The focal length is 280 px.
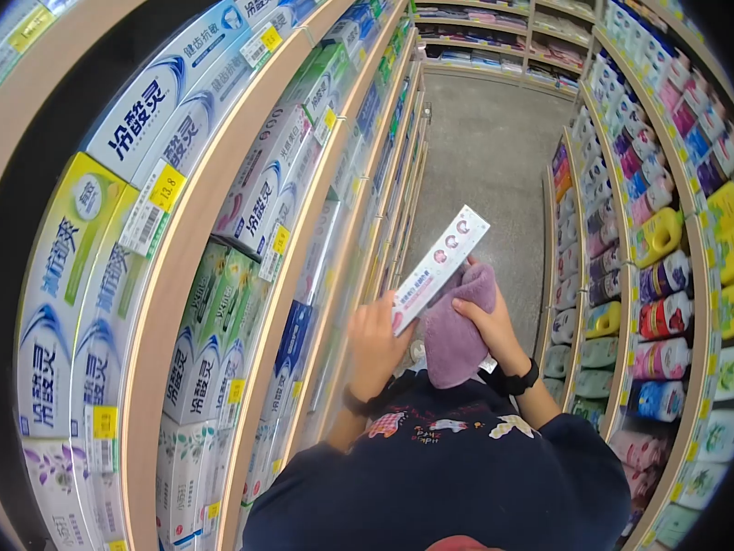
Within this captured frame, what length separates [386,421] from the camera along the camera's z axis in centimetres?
30.2

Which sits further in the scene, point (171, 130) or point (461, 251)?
point (461, 251)

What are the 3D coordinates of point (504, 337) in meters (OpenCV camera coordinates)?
(0.182, 0.081, 0.332)

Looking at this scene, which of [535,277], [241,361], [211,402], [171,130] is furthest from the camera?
[535,277]

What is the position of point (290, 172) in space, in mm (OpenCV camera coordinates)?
(-110, -149, 378)

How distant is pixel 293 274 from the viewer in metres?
0.411

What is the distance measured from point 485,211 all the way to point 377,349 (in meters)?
1.423

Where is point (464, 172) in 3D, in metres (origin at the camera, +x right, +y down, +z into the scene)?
(0.618, -0.640, 1.603)

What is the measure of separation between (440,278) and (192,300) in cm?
31.4

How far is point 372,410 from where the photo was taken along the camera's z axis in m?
0.377

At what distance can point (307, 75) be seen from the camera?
15.28 inches

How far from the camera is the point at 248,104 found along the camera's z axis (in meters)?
0.239

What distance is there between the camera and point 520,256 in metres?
1.511

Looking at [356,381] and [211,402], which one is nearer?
[211,402]

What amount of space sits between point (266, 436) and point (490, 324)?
1.416 feet

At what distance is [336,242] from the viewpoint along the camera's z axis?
579 millimetres

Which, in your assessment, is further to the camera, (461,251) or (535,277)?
(535,277)

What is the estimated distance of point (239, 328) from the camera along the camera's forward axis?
1.112 ft

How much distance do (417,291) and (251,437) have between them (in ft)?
1.122

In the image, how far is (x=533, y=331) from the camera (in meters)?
1.402

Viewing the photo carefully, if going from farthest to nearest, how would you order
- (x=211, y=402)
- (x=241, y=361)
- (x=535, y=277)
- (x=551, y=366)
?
(x=535, y=277) → (x=551, y=366) → (x=241, y=361) → (x=211, y=402)

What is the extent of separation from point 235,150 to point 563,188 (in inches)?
65.95

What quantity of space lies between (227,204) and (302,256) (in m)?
0.145
